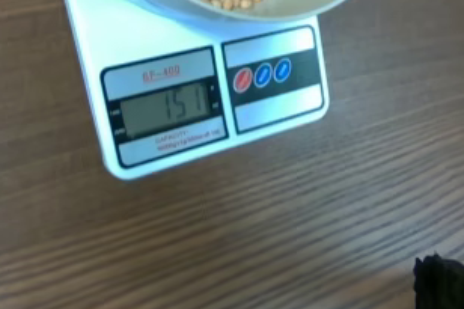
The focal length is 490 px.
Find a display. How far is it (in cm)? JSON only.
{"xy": [175, 106], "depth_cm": 27.4}
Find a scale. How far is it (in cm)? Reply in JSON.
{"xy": [202, 85], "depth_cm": 27.9}
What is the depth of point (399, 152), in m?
0.36
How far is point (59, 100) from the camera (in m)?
0.27
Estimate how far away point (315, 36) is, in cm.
31.1
